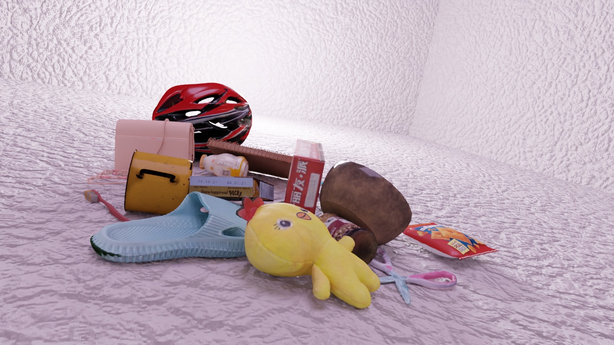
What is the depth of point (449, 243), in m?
0.790
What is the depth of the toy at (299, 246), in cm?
57.5
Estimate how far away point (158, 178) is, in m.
0.664
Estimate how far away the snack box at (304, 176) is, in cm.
87.6
